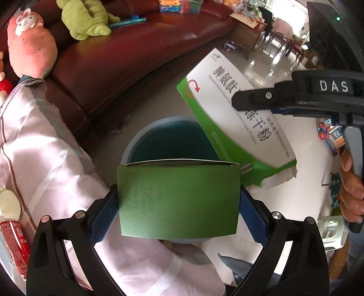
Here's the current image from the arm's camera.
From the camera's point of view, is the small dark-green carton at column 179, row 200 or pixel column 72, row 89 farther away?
pixel column 72, row 89
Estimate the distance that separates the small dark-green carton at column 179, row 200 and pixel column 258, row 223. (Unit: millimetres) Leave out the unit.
56
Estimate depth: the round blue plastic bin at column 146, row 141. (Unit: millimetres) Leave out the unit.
264
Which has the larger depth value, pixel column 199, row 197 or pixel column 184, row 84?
pixel column 184, row 84
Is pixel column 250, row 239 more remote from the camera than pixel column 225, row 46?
no
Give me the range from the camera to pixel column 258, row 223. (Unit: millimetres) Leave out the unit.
67
